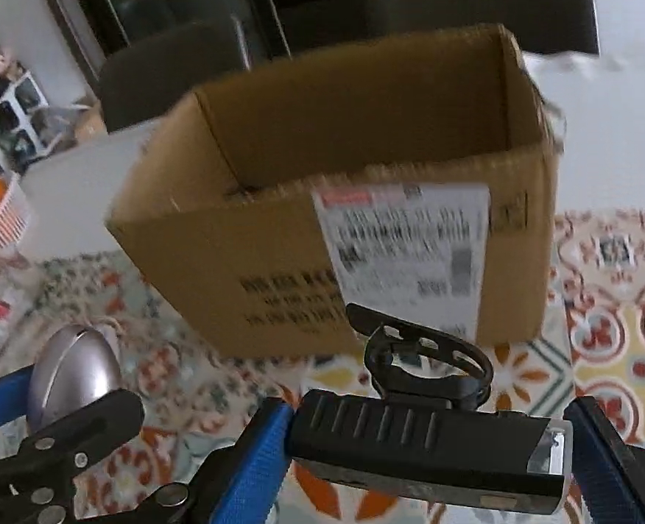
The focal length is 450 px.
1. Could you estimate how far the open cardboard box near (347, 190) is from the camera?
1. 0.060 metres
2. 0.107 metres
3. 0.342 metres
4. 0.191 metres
4
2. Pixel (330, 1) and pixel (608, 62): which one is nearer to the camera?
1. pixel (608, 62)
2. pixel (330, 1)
1
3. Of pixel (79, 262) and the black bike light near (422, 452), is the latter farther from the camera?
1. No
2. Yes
1
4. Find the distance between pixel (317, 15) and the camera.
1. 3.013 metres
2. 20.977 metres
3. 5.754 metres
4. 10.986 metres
1
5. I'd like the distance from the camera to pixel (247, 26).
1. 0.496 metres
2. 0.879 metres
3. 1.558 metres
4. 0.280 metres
3
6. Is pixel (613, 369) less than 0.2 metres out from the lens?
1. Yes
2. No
2
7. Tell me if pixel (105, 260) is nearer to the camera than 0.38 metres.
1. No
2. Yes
1
